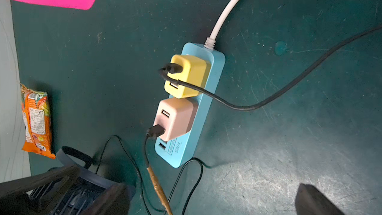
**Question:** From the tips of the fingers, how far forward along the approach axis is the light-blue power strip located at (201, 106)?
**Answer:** 16.4 cm

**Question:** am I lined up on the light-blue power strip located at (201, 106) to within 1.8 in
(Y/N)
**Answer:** N

